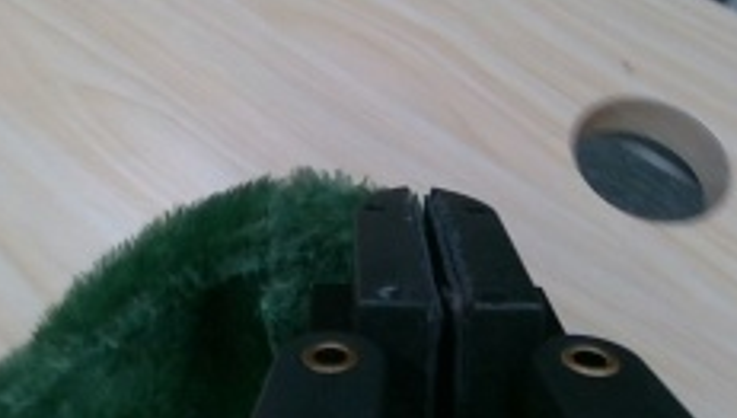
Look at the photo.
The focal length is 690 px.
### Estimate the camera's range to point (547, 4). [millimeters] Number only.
250

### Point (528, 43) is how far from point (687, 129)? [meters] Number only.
0.059

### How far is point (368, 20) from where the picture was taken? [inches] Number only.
9.5

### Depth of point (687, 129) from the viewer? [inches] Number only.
8.9

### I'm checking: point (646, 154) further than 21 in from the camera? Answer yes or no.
no

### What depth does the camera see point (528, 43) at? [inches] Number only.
9.4

